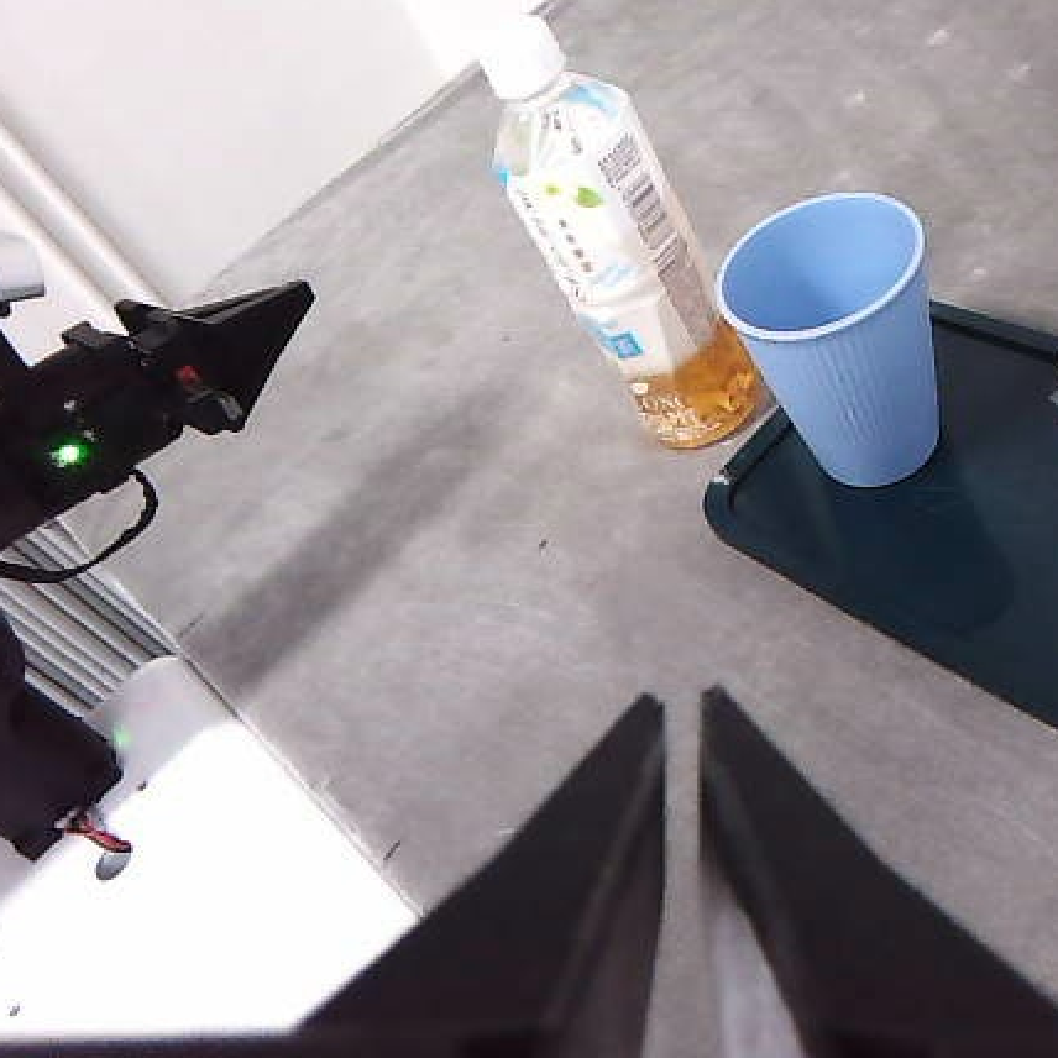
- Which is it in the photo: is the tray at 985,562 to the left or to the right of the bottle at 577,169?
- Right
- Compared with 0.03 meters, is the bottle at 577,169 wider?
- Yep
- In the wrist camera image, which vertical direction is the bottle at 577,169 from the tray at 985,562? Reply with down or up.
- Up
